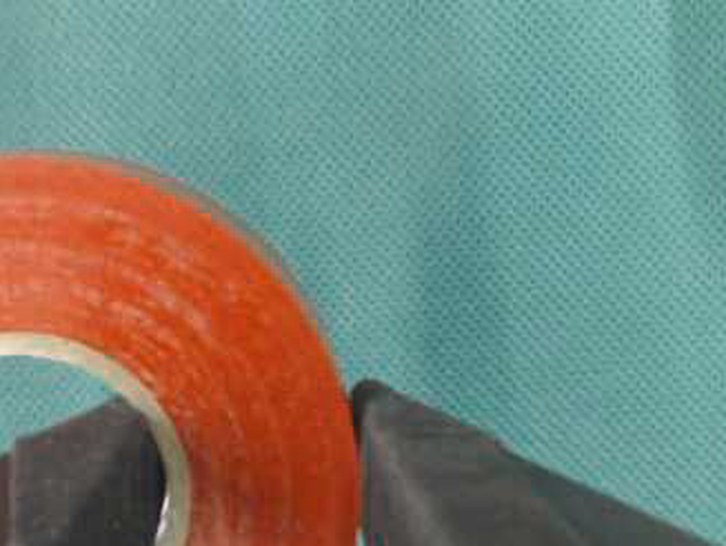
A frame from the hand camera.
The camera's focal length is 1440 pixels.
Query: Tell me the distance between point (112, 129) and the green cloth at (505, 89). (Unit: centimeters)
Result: 5.9 cm
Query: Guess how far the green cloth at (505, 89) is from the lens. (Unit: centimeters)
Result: 22.0 cm
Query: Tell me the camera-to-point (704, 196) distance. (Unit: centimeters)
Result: 22.0 cm
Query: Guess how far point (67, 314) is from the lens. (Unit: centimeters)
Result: 14.1 cm
